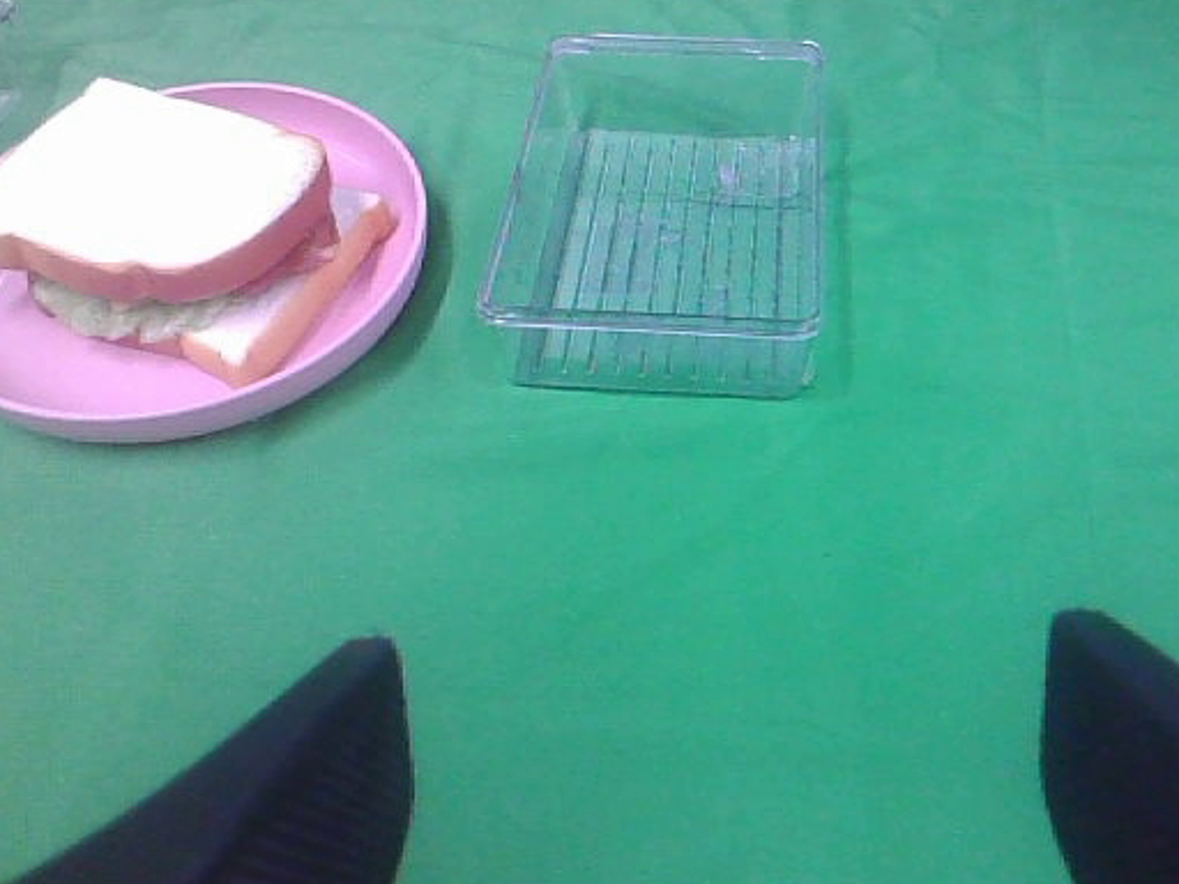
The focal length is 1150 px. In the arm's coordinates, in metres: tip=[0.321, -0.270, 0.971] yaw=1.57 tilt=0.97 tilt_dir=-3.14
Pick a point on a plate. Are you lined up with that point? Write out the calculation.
Plate: at (61, 383)
Where the gripper would land if lowered vertically: below the picture
Error right in the picture ≈ -0.252 m
Error up in the picture ≈ 0.230 m
Picture right, in the arm's axes = (cos(yaw), sin(yaw)) = (cos(1.57), sin(1.57)) = (0.001, 1.000)
Picture up, in the arm's axes = (-sin(yaw), cos(yaw)) = (-1.000, 0.001)
Move = error right · picture right + error up · picture up = -0.252 · (0.001, 1.000) + 0.230 · (-1.000, 0.001) = (-0.230, -0.252) m
New position = tip + move = (0.321, -0.270) + (-0.230, -0.252) = (0.091, -0.522) m
Distance to move = √((-0.230)² + (-0.252)²) = 0.341 m
Lined up (within 0.02 m)? 0.341 ≥ 0.02, so no
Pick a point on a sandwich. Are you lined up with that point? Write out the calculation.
Sandwich: at (173, 226)
Where the gripper would land if lowered vertically: below the picture
Error right in the picture ≈ -0.206 m
Error up in the picture ≈ 0.278 m
Picture right, in the arm's axes = (cos(yaw), sin(yaw)) = (cos(1.57), sin(1.57)) = (0.001, 1.000)
Picture up, in the arm's axes = (-sin(yaw), cos(yaw)) = (-1.000, 0.001)
Move = error right · picture right + error up · picture up = -0.206 · (0.001, 1.000) + 0.278 · (-1.000, 0.001) = (-0.278, -0.206) m
New position = tip + move = (0.321, -0.270) + (-0.278, -0.206) = (0.043, -0.476) m
Distance to move = √((-0.278)² + (-0.206)²) = 0.346 m
Lined up (within 0.02 m)? 0.346 ≥ 0.02, so no
